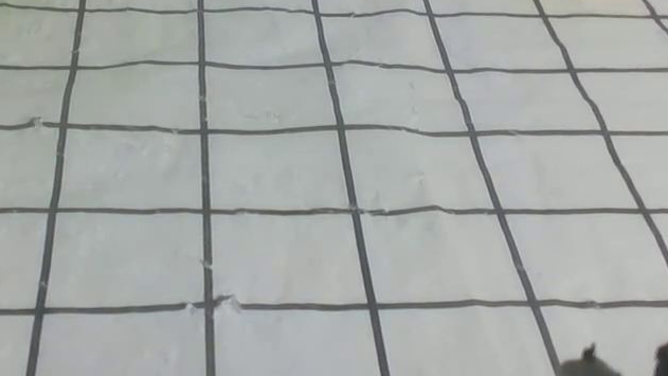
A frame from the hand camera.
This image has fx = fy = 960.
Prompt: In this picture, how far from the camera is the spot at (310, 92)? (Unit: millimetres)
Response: 360 millimetres

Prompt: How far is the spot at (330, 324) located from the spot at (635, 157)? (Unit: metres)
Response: 0.138 metres

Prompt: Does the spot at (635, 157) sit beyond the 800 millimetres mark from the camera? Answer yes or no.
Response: no

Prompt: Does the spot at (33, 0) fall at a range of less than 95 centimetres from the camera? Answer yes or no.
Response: yes

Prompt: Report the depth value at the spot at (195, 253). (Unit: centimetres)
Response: 29.3 centimetres

